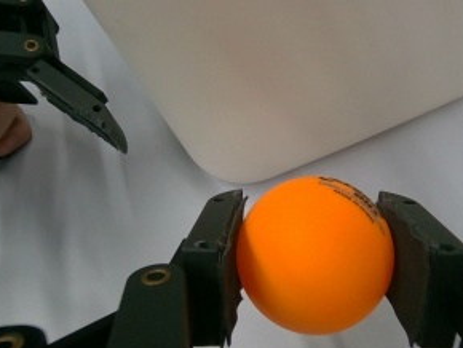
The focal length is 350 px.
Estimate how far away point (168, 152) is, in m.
0.206
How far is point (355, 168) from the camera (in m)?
0.185
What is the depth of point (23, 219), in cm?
19.8
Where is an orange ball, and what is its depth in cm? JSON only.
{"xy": [315, 254], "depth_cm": 6.5}
